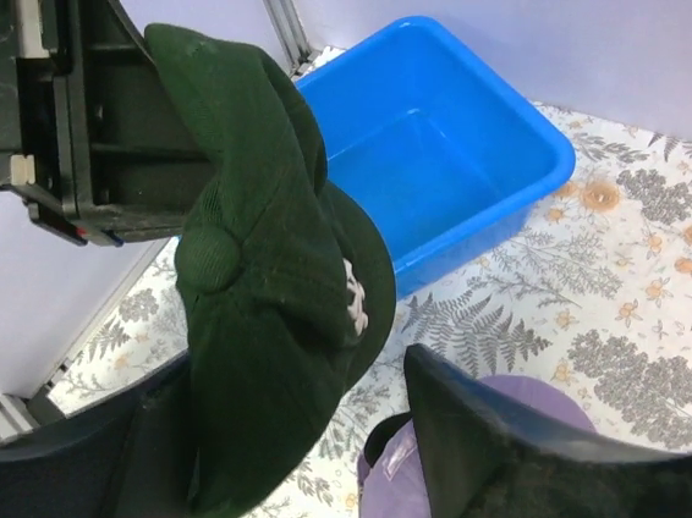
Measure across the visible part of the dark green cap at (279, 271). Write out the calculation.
Actual size ≈ 11.5 cm
Edges: (261, 50), (295, 466)
Apparent size = √((295 − 261)² + (466 − 50)²) = 417 px
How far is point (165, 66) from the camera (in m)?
0.138
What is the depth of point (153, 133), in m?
0.176
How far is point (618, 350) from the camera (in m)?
0.484
